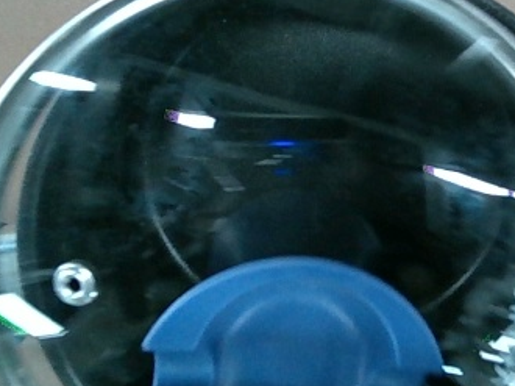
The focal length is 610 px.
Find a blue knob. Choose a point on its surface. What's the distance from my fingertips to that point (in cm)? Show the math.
Where the fingertips would meet: at (305, 351), depth ≈ 16.4 cm
Blue knob: at (294, 374), depth ≈ 12.1 cm
Ahead = object depth - fingertip depth = 12.1 - 16.4 = -4.3 cm
Right of the fingertips ≈ 0.0 cm
Down from the fingertips ≈ -1.2 cm
Total distance = √(ahead² + right² + down²) = √((-4.3)² + 0.0² + (-1.2)²) = 4.5 cm
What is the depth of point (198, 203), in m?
0.157
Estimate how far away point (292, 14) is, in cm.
15.4
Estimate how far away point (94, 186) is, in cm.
15.7
